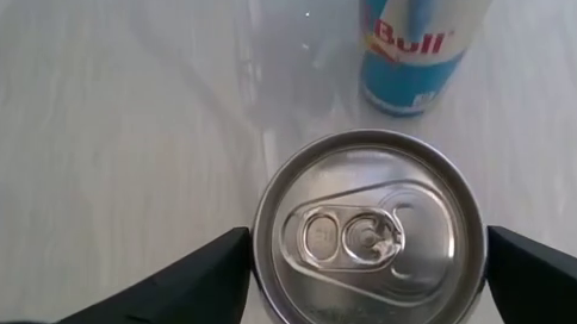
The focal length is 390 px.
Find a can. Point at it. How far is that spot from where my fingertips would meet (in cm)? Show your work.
Where the fingertips would meet: pixel (371, 243), depth: about 10.9 cm
Can: pixel (368, 230), depth: about 9.4 cm
Forward = object depth - fingertip depth = 9.4 - 10.9 = -1.5 cm
Right of the fingertips: about -0.2 cm
Down from the fingertips: about -0.6 cm
Total distance = sqrt(forward^2 + right^2 + down^2) = sqrt((-1.5)^2 + (-0.2)^2 + (-0.6)^2) = 1.6 cm
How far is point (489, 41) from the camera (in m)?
0.23
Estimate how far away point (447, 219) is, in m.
0.10
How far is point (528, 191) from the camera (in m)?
0.21
